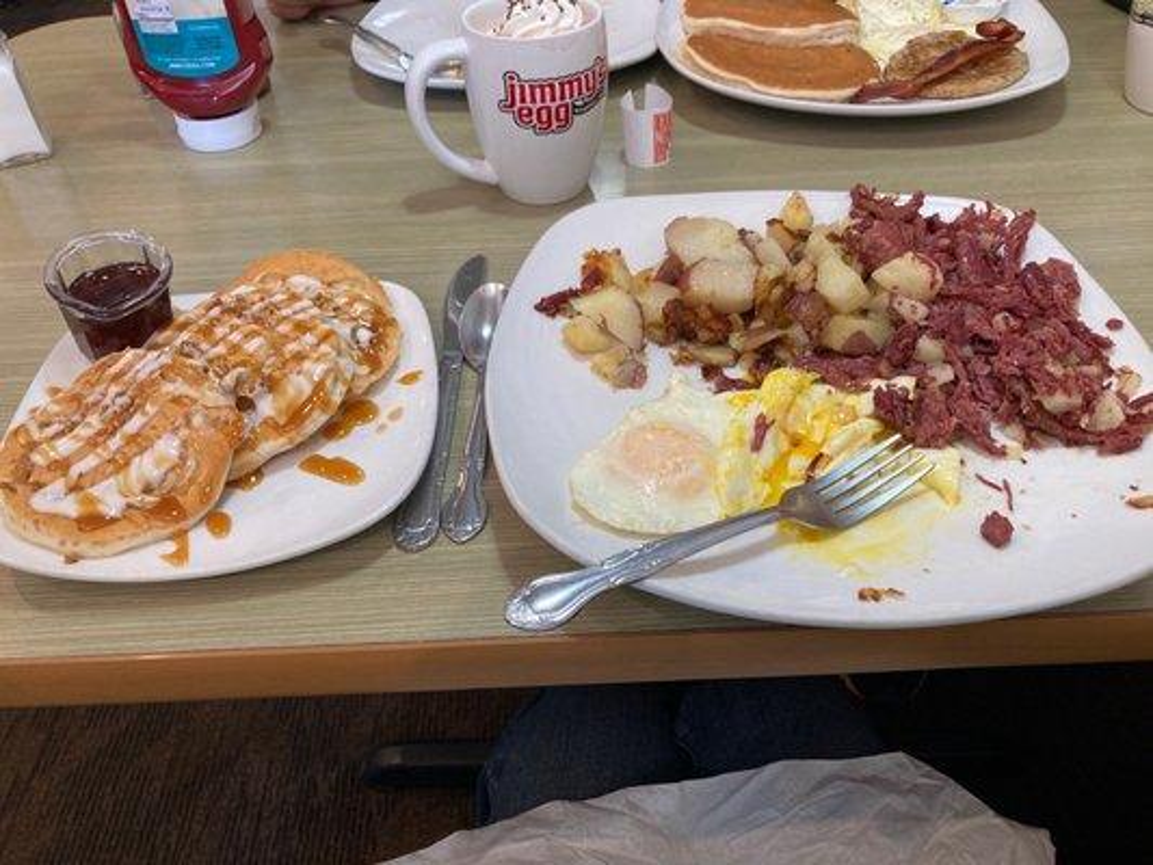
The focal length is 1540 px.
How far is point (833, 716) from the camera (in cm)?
84.4
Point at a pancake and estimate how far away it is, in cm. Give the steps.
Pixel: (267, 362)
Edges: (213, 295), (319, 427)
Size in pixels = √((319 - 213)² + (427 - 295)²) = 169 px
Actual size ≈ 7.8 cm
Distance = focal length · actual size / size in pixels = 1540 · 7.8 / 169 = 71.1 cm
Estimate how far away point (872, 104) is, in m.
0.942
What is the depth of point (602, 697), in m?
0.868
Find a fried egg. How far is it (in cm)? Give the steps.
Pixel: (730, 450)
Edges: (570, 481), (955, 450)
Size in pixels = √((955 - 570)² + (481 - 450)²) = 386 px
Actual size ≈ 17.0 cm
Distance = focal length · actual size / size in pixels = 1540 · 17.0 / 386 = 67.8 cm
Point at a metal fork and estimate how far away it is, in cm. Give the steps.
Pixel: (799, 504)
Edges: (505, 617), (924, 461)
Size in pixels = √((924 - 505)² + (617 - 461)²) = 447 px
Actual size ≈ 18.8 cm
Distance = focal length · actual size / size in pixels = 1540 · 18.8 / 447 = 64.8 cm
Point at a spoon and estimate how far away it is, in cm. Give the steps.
Pixel: (476, 444)
Edges: (464, 541), (485, 284)
Size in pixels = √((485 - 464)² + (541 - 284)²) = 258 px
Actual size ≈ 11.9 cm
Distance = focal length · actual size / size in pixels = 1540 · 11.9 / 258 = 71.0 cm
